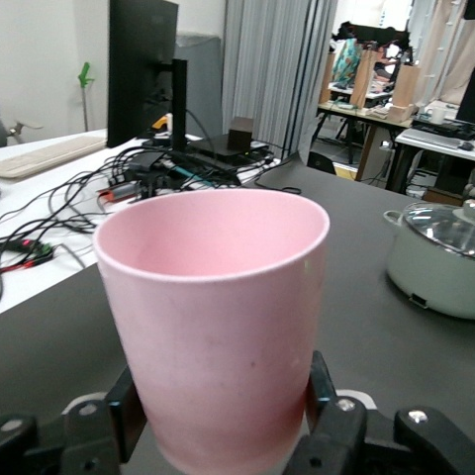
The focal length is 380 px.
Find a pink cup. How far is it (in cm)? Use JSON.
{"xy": [194, 343], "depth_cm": 9.3}
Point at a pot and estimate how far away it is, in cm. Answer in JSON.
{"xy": [462, 264], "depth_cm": 63.6}
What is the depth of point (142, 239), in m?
0.130
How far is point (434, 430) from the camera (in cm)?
9.9
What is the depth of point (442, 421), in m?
0.102
